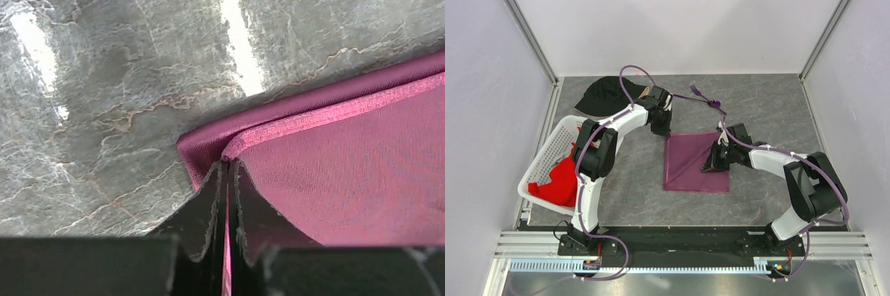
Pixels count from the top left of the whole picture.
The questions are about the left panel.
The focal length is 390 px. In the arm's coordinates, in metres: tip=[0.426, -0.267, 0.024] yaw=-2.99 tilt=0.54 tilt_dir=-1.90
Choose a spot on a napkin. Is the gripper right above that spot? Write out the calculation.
Napkin: at (385, 150)
Going straight down, the gripper lands at: (224, 163)
Offset right in the image ~ 0.076 m
Offset up in the image ~ -0.006 m, after correcting for the viewing angle (in raw pixels, the point is above the landing spot)
Image right, in the arm's axes = (cos(yaw), sin(yaw)) = (cos(-2.99), sin(-2.99)) = (-0.989, -0.151)
Image up, in the arm's axes = (-sin(yaw), cos(yaw)) = (0.151, -0.989)
Move = offset right * image right + offset up * image up = 0.076 * (-0.989, -0.151) + (-0.006) * (0.151, -0.989) = (-0.076, -0.006) m
Goal = tip + move = (0.426, -0.267) + (-0.076, -0.006) = (0.350, -0.273) m
Distance to move = sqrt((-0.076)**2 + (-0.006)**2) = 0.076 m
Lined up (within 0.02 m)? 0.076 >= 0.02, so no
